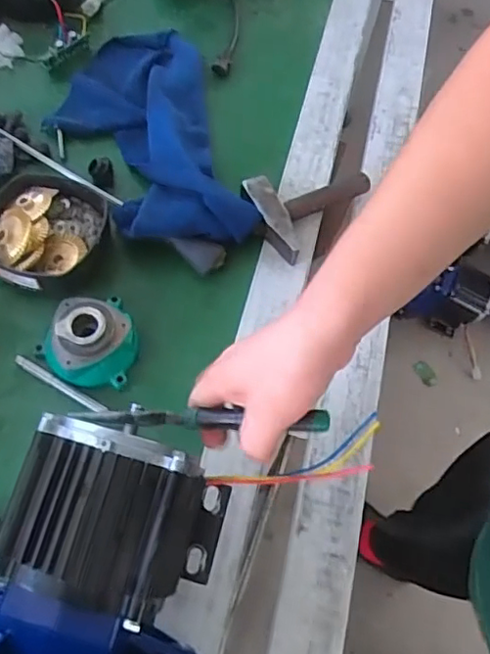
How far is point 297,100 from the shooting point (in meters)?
0.925

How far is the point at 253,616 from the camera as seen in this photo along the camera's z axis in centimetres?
124.9

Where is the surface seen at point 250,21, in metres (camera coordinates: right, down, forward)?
(0.010, -0.508, 0.923)

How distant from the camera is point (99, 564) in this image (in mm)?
379

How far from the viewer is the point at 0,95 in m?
0.832

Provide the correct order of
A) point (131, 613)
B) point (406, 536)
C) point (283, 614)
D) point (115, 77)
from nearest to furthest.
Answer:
1. point (131, 613)
2. point (283, 614)
3. point (115, 77)
4. point (406, 536)

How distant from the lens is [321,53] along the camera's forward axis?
884 millimetres

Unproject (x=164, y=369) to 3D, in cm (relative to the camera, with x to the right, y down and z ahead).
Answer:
(-8.9, 4.6, 63.9)

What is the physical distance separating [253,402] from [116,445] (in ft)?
0.314

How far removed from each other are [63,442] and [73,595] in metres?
0.095

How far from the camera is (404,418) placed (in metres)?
1.410

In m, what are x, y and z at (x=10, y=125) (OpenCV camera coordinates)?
(-0.321, -0.275, 0.762)

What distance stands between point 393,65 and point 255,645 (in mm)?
1122

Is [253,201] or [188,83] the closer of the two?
[253,201]

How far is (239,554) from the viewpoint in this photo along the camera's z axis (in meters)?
0.557

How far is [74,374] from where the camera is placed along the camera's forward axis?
0.604 m

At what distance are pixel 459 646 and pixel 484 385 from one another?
580mm

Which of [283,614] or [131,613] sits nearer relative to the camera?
[131,613]

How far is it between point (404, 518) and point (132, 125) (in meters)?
0.935

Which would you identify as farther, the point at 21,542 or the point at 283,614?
the point at 283,614

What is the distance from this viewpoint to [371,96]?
1.734m

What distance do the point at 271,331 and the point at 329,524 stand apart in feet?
0.866

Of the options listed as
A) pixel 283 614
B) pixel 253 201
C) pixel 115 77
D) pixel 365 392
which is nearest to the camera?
pixel 283 614
